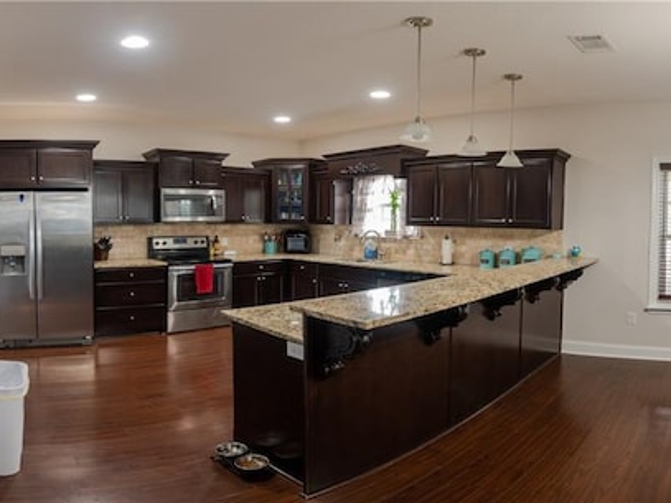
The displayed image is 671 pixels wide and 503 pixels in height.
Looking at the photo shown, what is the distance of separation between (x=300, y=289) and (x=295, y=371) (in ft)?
15.1

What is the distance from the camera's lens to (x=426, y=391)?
340 cm

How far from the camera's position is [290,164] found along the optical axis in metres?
7.72

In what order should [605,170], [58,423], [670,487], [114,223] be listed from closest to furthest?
[670,487]
[58,423]
[605,170]
[114,223]

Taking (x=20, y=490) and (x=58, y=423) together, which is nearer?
(x=20, y=490)

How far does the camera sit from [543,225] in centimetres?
545

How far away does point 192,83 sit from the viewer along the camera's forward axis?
4969 millimetres

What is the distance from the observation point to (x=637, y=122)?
5385 mm

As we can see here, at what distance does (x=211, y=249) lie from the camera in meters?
7.50

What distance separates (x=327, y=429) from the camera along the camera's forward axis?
2.83 m

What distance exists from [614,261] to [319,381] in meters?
3.97

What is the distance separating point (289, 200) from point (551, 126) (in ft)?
11.5

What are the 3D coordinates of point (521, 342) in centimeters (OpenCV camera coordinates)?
(151, 73, 466)

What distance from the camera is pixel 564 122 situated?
5.66 meters

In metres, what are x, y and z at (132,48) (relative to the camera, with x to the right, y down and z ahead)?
(-1.37, -1.38, 4.01)

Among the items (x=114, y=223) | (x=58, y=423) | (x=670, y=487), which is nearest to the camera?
(x=670, y=487)

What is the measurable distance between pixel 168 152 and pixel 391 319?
505cm

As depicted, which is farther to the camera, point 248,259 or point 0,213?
point 248,259

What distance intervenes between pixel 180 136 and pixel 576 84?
474 centimetres

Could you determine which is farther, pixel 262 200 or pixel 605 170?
pixel 262 200

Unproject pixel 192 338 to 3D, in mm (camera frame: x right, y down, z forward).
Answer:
(-1561, 955, 6430)

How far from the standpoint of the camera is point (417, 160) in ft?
20.7

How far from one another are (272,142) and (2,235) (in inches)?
143
